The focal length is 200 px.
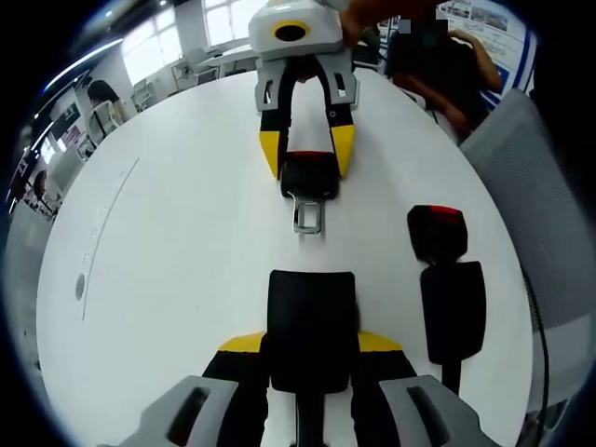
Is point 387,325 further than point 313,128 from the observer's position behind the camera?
No

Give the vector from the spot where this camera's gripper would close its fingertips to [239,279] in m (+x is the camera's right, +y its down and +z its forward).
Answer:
(-0.056, -0.026, 0.029)

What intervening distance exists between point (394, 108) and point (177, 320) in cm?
43.7

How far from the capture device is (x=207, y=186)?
194mm

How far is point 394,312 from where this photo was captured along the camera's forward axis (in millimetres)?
129

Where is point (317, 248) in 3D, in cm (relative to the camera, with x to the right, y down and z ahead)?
(0.8, 0.8, 15.6)

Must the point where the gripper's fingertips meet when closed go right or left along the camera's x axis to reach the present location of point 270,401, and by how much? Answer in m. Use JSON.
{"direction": "left", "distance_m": 0.029}

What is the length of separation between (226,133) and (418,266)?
0.296 m

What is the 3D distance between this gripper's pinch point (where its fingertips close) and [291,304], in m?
0.030

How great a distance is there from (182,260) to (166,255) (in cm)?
2.3

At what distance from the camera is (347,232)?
0.161 meters

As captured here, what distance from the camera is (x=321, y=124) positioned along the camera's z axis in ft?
0.798

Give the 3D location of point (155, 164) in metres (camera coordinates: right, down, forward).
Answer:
(-0.242, -0.119, 0.231)

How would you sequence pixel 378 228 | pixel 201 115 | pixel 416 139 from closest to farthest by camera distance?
pixel 378 228 < pixel 416 139 < pixel 201 115

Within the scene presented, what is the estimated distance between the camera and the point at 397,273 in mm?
143

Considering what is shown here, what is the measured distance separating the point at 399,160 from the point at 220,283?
23.0 cm

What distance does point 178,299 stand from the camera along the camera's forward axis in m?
0.137

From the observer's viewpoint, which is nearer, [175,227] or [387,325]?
[387,325]

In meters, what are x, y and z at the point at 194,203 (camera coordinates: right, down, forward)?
(-0.120, -0.037, 0.184)

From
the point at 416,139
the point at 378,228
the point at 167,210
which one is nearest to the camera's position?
the point at 378,228

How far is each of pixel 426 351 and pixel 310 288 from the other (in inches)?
4.19

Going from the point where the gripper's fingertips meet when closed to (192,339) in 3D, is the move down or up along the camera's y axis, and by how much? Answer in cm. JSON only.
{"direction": "down", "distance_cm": 2.1}

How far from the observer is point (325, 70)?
13.1 cm

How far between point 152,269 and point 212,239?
7.6 centimetres

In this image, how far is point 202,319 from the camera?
12.9 cm

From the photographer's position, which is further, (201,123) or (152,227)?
(201,123)

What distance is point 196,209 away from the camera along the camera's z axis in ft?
0.591
